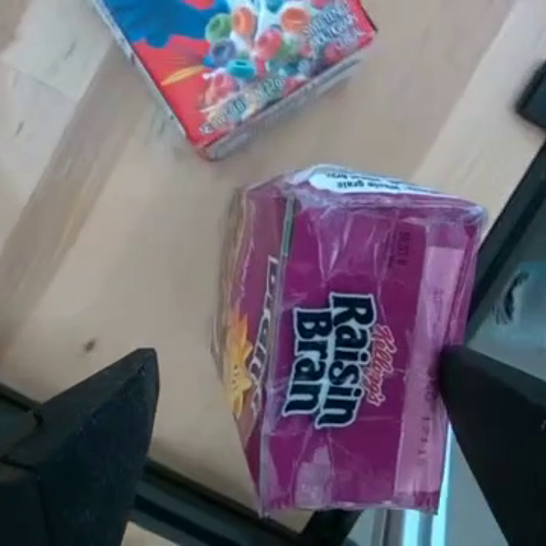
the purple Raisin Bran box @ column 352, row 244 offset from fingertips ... 1.1 centimetres right; 2.8 centimetres up; 0.1 centimetres back
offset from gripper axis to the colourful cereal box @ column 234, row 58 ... 1.6 centimetres left; 6.9 centimetres up
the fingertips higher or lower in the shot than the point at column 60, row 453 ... higher
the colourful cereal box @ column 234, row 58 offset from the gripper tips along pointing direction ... 8.4 centimetres
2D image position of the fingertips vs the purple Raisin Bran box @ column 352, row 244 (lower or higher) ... lower
